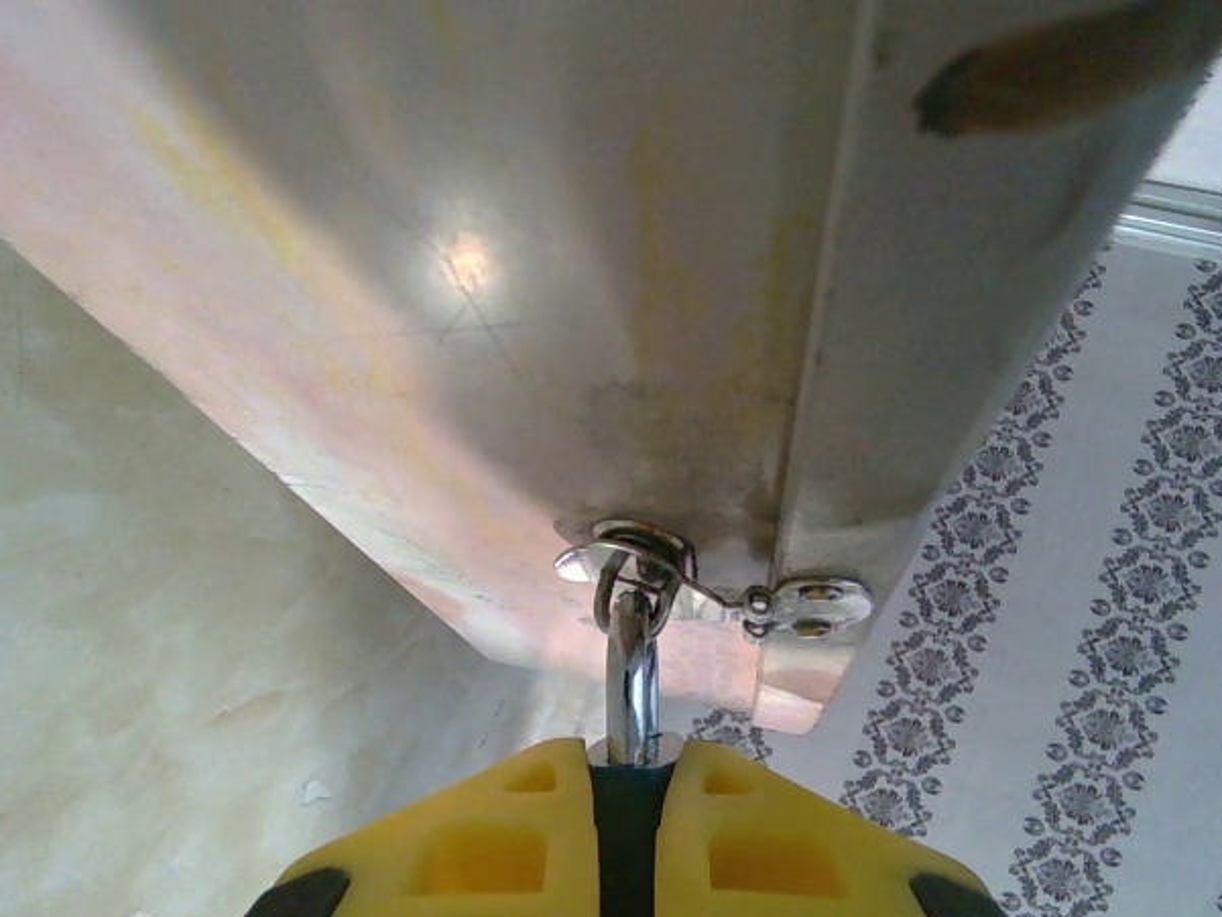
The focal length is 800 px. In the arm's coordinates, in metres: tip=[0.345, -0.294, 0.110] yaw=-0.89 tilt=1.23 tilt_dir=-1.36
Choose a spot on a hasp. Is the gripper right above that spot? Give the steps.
Hasp: pixel (645, 554)
Spot straight below the gripper: (34, 540)
Offset right in the picture ≈ 0.019 m
Offset up in the picture ≈ 0.018 m
Picture right, in the arm's axes = (cos(yaw), sin(yaw)) = (cos(-0.89), sin(-0.89)) = (0.629, -0.777)
Picture up, in the arm's axes = (-sin(yaw), cos(yaw)) = (0.777, 0.629)
Move = offset right · picture right + offset up · picture up = 0.019 · (0.629, -0.777) + 0.018 · (0.777, 0.629) = (0.026, -0.003) m
Target = tip + move = (0.345, -0.294) + (0.026, -0.003) = (0.371, -0.297) m
Distance to move = √(0.026² + (-0.003)²) = 0.026 m
Lined up (within 0.02 m)? 0.026 ≥ 0.02, so no
